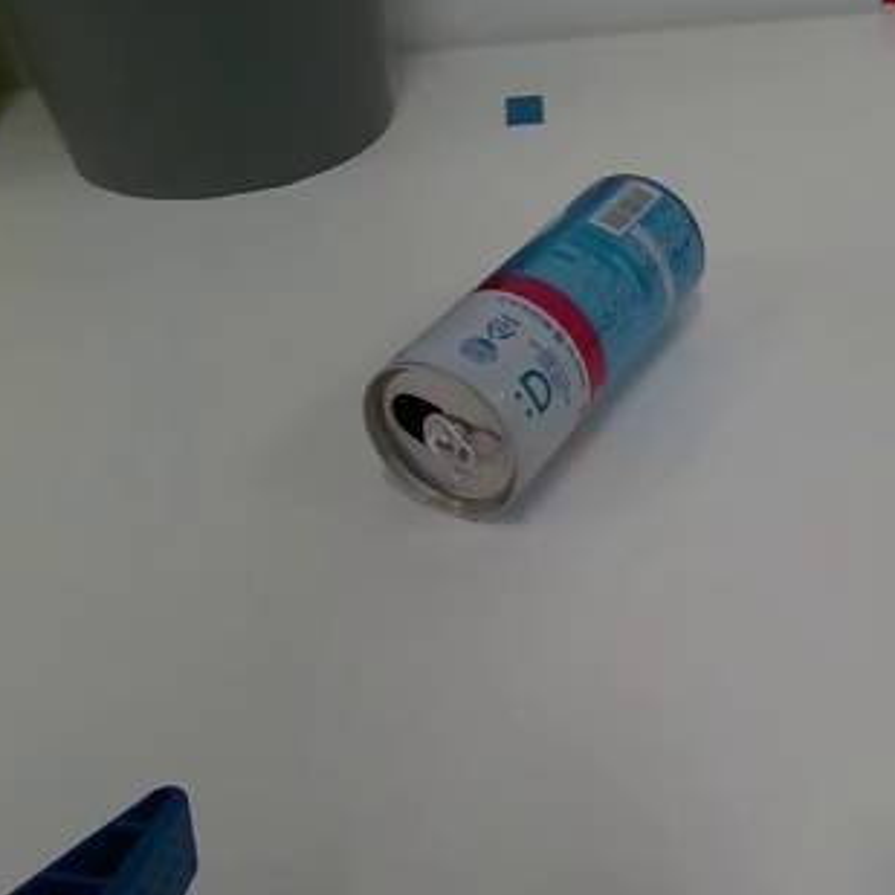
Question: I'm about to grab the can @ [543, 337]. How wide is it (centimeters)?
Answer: 5 centimeters

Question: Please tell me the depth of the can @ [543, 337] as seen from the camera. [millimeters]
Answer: 328 millimeters

